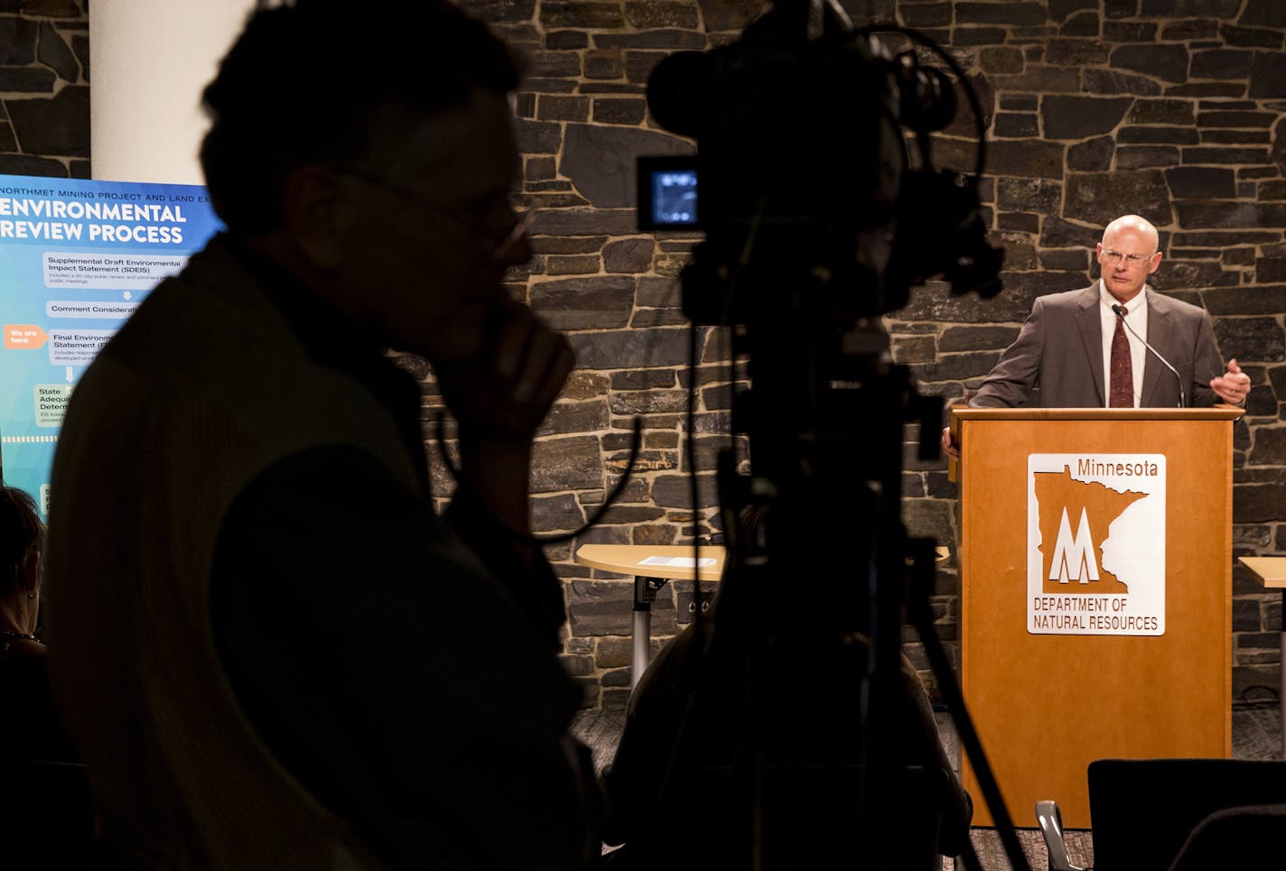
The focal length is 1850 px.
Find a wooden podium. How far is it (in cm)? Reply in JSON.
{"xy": [1078, 618], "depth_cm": 462.2}
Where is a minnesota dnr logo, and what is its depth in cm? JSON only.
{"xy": [1095, 543], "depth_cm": 460.6}
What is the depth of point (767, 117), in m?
2.43
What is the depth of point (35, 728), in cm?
309.4
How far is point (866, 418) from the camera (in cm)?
245.6
